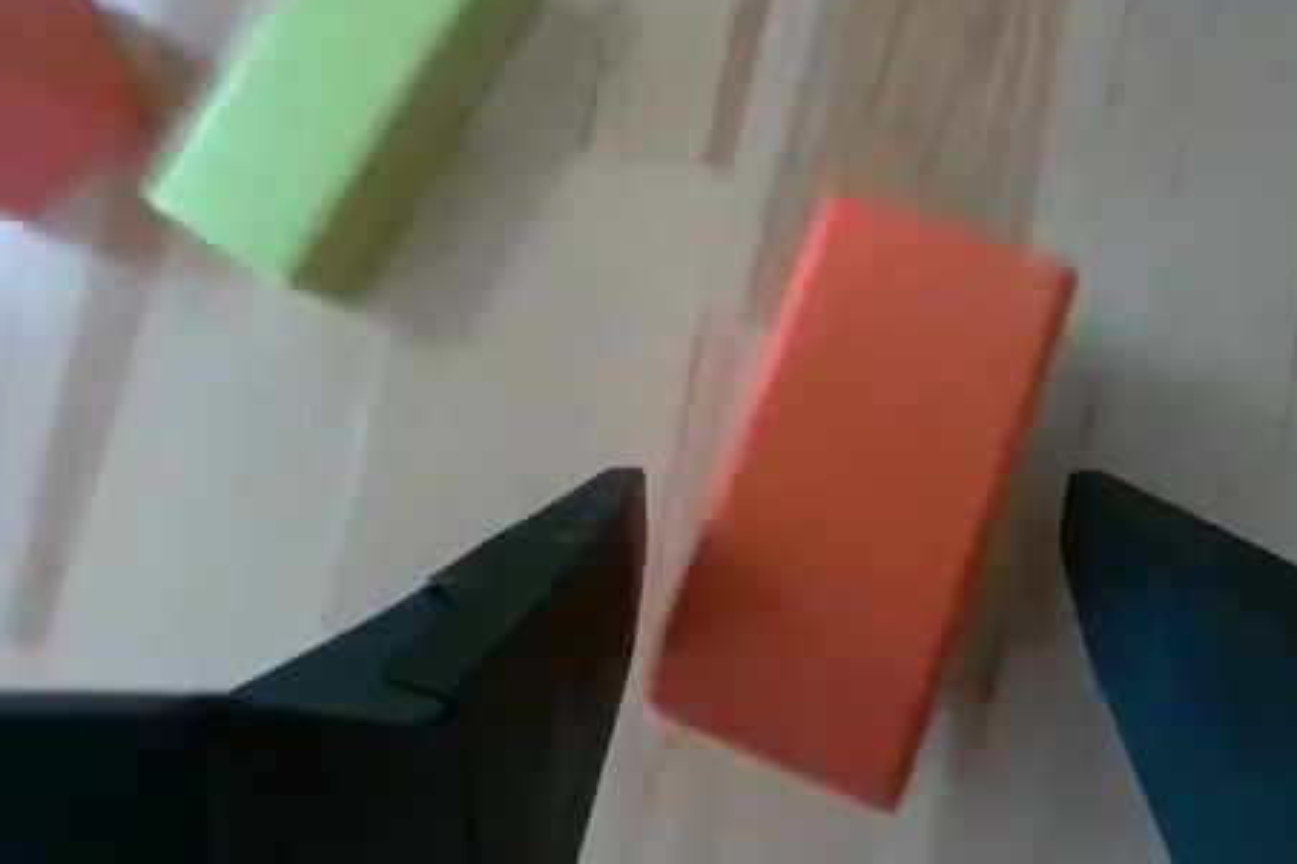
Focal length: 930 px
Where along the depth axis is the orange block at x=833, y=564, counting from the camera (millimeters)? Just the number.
92
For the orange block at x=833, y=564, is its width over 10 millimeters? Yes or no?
yes
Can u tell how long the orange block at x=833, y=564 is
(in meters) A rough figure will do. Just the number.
0.06
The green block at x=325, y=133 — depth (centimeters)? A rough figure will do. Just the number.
13
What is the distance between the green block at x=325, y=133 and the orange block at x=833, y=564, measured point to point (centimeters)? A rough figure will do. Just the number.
9
